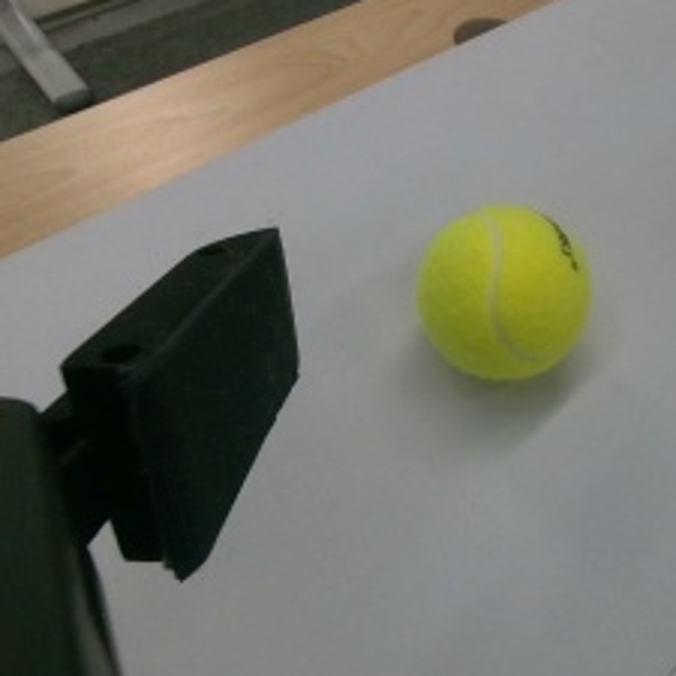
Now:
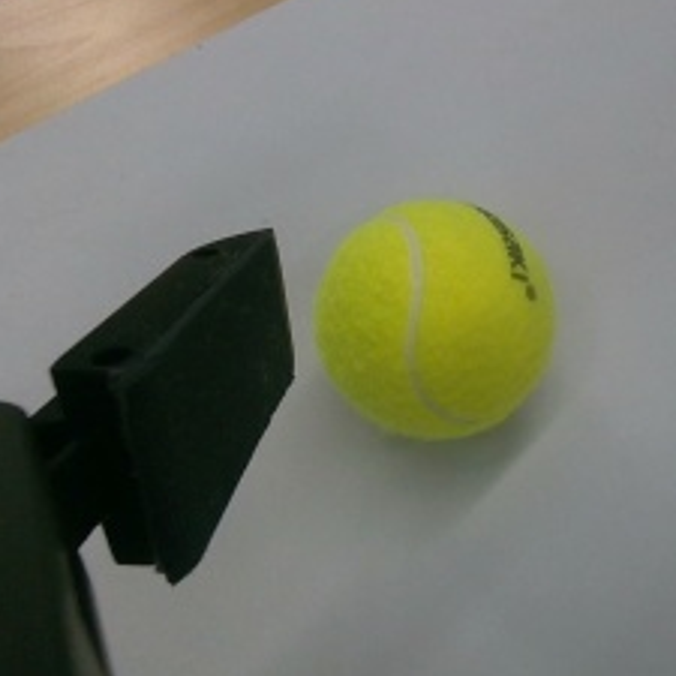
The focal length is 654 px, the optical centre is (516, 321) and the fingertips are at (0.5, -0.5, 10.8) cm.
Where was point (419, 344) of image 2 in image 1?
[498, 293]
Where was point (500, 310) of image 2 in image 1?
[554, 272]
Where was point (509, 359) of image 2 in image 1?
[560, 308]
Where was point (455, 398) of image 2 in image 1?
[522, 334]
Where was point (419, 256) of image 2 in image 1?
[498, 235]
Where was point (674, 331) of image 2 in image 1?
out of view
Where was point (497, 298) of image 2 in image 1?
[552, 264]
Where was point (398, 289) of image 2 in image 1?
[483, 256]
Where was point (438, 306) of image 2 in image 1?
[512, 267]
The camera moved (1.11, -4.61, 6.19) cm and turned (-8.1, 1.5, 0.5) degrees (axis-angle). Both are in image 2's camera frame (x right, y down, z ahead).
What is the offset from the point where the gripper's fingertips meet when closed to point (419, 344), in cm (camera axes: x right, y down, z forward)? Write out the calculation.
In image 1: (498, 293)
Lens distortion: small
Without the rotation = (498, 293) rotated by (8.1, -1.5, -0.5) degrees = (480, 199)
Shift in y = 199 - 344 = -145 px
Pixels from centre = 199 - 321 = -122 px
Depth = (focal length * move down - pixels from centre * move ahead) / shift = (654 * (-4.61) - (-122) * 6.19) / (-145) = (-3014.94 - (-755.18)) / (-145) = -2259.76 / (-145) = 15.6 cm
Right of the camera = (x - centre x) * depth / focal length = (419 - 516) * 15.6 / 654 = -2.3 cm
Down from the camera = (y - centre y) * depth / focal length = (344 - 321) * 15.6 / 654 = 0.5 cm
From the fingertips = (right, down, depth) - fingertips = (-2.3, 0.5, 15.6) - (0.5, -0.5, 10.8) = (-2.8, 1.0, 4.8) cm
Between the fingers? no
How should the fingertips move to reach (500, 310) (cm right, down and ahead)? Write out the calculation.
In image 1: (554, 272)
Lens distortion: small
Without the rotation = (554, 272) rotated by (8.1, -1.5, -0.5) degrees = (537, 177)
Shift in y = 177 - 310 = -133 px
Pixels from centre = 177 - 321 = -144 px
Depth = (focal length * move down - pixels from centre * move ahead) / shift = (654 * (-4.61) - (-144) * 6.19) / (-133) = (-3014.94 - (-891.36)) / (-133) = -2123.58 / (-133) = 16.0 cm
Right of the camera = (x - centre x) * depth / focal length = (500 - 516) * 16.0 / 654 = -0.4 cm
Down from the camera = (y - centre y) * depth / focal length = (310 - 321) * 16.0 / 654 = -0.3 cm
From the fingertips = (right, down, depth) - fingertips = (-0.4, -0.3, 16.0) - (0.5, -0.5, 10.8) = (-0.9, 0.2, 5.2) cm
Between the fingers? no
